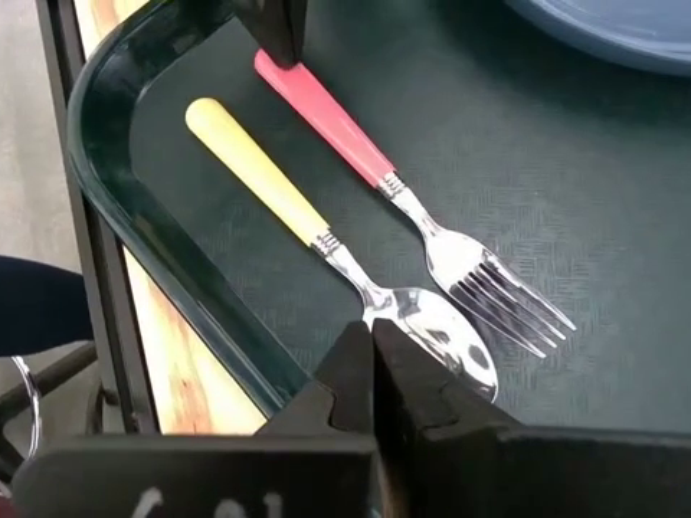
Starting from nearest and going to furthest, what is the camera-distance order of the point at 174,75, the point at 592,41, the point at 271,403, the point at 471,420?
1. the point at 471,420
2. the point at 271,403
3. the point at 592,41
4. the point at 174,75

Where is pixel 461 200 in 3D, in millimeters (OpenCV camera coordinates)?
(53, -27, 218)

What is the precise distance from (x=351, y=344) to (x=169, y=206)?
16.2 centimetres

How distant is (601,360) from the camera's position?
19.9 centimetres

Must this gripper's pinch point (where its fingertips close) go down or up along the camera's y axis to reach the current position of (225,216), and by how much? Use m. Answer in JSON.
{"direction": "up", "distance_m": 0.039}

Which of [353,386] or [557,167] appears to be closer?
[353,386]

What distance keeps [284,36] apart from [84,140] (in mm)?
106

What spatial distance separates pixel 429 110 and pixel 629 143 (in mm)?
93

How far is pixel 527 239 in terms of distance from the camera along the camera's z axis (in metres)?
0.21

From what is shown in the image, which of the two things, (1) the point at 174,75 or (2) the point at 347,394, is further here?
(1) the point at 174,75

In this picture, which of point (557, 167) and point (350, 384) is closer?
point (350, 384)

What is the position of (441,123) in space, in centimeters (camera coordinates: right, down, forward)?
(4.6, -6.5, 22.8)

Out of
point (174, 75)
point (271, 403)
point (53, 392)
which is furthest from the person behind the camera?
point (53, 392)

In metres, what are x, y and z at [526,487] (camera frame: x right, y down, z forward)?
(0.015, 0.019, 0.038)

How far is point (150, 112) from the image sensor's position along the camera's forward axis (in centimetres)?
23.4

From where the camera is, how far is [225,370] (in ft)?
0.67

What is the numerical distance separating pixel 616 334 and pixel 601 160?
0.261 ft

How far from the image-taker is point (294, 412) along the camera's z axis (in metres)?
0.06

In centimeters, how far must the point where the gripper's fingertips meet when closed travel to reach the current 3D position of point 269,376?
8.9

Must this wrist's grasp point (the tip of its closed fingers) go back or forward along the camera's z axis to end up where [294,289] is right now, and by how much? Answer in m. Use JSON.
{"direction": "forward", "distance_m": 0.100}

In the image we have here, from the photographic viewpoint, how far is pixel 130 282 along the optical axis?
215 millimetres

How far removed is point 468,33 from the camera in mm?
239

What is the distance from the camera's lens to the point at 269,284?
210 mm

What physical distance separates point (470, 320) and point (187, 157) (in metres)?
0.15

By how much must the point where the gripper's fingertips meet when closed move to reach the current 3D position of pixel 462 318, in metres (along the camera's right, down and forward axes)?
(0.046, 0.007, 0.094)

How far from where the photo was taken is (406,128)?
0.23 meters

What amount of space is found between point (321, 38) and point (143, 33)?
90 millimetres
